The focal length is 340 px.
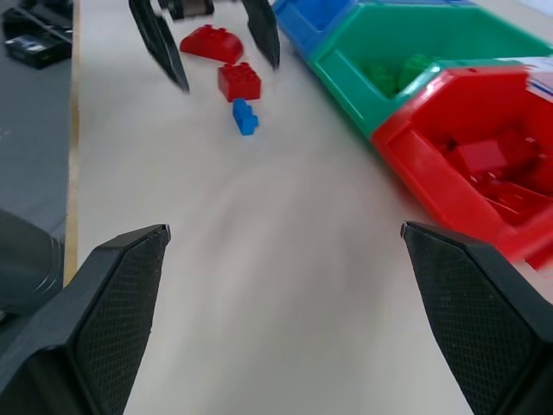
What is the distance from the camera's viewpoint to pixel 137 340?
7.6 cm

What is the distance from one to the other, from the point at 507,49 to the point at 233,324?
337 millimetres

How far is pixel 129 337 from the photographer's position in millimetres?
71

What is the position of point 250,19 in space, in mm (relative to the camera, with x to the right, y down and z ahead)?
(-18, -153, 279)

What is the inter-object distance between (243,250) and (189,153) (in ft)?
0.311

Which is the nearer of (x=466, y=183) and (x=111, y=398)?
(x=111, y=398)

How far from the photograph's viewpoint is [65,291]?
6.1 cm

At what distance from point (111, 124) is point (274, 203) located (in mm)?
145

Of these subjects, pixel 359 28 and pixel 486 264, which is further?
pixel 359 28

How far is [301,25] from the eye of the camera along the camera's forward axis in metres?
0.339

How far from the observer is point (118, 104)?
282 millimetres

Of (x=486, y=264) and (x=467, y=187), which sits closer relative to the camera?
(x=486, y=264)

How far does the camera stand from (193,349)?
15.7 centimetres

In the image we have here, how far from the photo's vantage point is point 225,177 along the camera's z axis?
0.240 m

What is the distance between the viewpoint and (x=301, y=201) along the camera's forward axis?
23.0 centimetres

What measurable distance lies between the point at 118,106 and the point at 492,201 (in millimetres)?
282

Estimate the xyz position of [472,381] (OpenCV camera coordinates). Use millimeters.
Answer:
(41, 36, 69)
